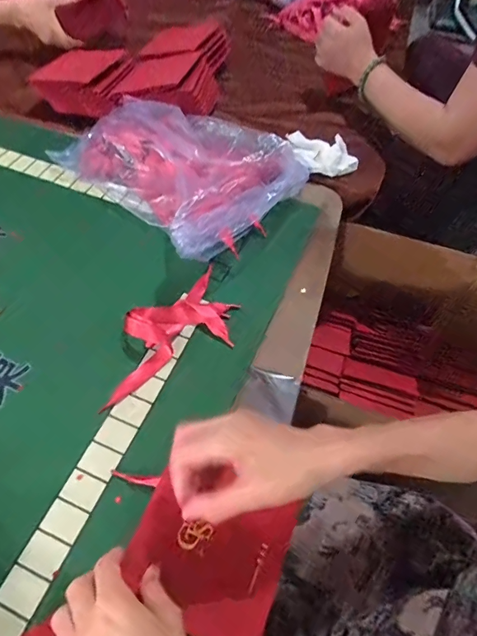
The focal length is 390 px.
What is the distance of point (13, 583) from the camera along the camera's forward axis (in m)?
0.360

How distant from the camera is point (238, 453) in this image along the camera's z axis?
11.93 inches

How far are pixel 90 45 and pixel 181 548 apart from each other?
1.006 m

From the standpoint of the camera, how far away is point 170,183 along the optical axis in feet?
2.089

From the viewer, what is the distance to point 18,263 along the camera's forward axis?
55.3 centimetres

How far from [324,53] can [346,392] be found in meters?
0.652

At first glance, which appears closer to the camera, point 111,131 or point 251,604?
point 251,604

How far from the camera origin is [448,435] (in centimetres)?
34.9

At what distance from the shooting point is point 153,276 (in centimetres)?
56.6

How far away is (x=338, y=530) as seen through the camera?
0.498 metres

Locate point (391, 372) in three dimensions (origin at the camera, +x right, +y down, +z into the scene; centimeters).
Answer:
(30.1, 10.7, 77.4)

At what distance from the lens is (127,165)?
0.623 metres

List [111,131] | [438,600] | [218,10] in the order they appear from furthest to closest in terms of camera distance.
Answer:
[218,10], [111,131], [438,600]

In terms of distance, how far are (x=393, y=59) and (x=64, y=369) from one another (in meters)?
1.129

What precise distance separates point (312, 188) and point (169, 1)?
1001 mm

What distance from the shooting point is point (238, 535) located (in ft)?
1.242

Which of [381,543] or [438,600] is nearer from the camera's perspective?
[438,600]

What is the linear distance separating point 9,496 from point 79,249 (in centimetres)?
33.4

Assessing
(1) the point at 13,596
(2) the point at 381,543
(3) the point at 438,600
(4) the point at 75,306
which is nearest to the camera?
(1) the point at 13,596

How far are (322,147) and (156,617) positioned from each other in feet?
2.134

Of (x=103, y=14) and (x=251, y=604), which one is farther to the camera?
(x=103, y=14)

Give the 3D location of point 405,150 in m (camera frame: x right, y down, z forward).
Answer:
(0.309, -0.309, 0.731)

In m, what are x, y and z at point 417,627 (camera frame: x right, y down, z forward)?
(0.176, 0.303, 0.386)
